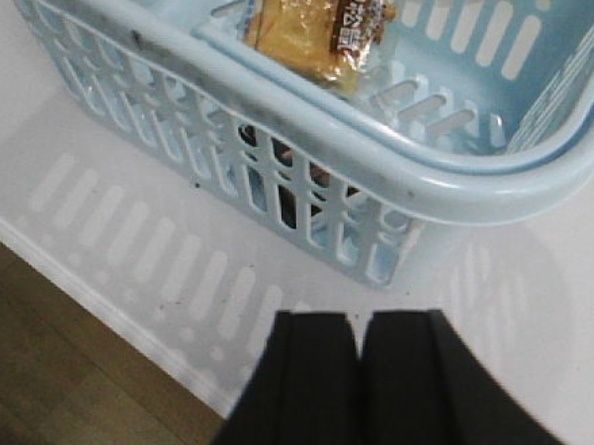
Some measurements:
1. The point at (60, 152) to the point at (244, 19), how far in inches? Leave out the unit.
6.0
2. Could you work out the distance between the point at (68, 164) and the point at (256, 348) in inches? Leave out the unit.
6.4
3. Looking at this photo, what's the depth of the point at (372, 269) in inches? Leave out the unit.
14.5
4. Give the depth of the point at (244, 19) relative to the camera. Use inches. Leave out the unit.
18.2
